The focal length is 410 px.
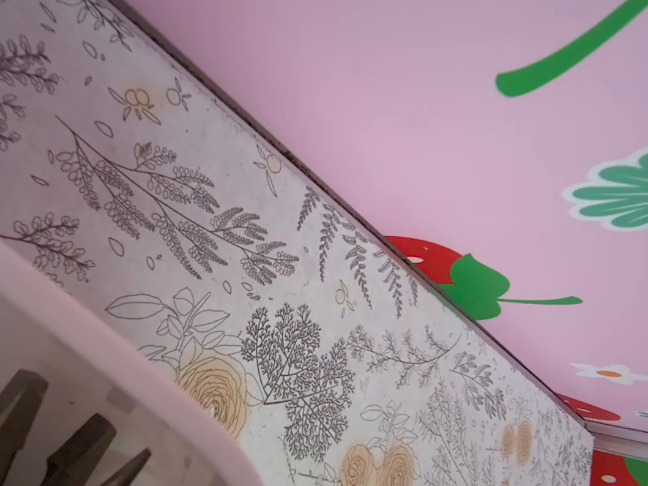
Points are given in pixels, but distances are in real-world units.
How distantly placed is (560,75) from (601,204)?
84 millimetres

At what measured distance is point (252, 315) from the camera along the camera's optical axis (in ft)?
0.56

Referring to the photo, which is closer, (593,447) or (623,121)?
(623,121)

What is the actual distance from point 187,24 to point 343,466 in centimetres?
19.9

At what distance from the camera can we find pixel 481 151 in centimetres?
20.2

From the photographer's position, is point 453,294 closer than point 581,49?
No

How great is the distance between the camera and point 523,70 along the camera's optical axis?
0.16 metres

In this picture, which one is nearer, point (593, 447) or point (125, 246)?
point (125, 246)

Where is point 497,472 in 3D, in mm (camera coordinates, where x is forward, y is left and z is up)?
(342, -138, -176)

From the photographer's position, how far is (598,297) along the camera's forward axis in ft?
0.98

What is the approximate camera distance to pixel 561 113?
0.18m

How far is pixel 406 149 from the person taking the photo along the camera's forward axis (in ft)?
0.67

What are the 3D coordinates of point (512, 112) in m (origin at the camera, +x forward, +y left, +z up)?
(0.182, -0.073, 0.048)

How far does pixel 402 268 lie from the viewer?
0.869 feet

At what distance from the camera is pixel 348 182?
0.22 meters

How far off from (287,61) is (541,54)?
88 mm

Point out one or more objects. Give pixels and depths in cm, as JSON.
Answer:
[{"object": "back wall", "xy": [518, 123], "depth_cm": 18.7}]
